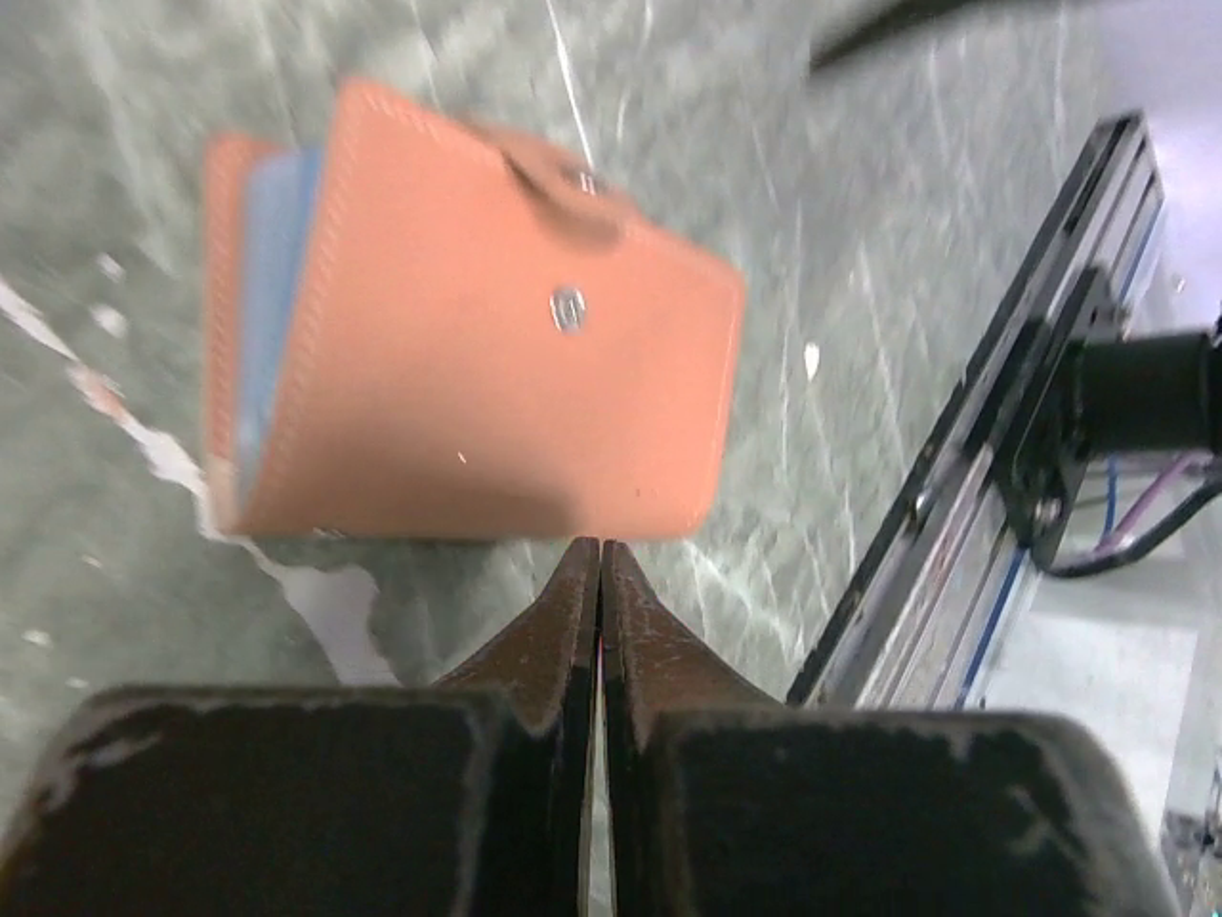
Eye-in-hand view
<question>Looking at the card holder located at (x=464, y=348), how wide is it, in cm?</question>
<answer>8 cm.</answer>
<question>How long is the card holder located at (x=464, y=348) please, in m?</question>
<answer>0.12 m.</answer>
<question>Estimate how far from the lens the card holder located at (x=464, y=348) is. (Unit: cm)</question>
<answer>14 cm.</answer>
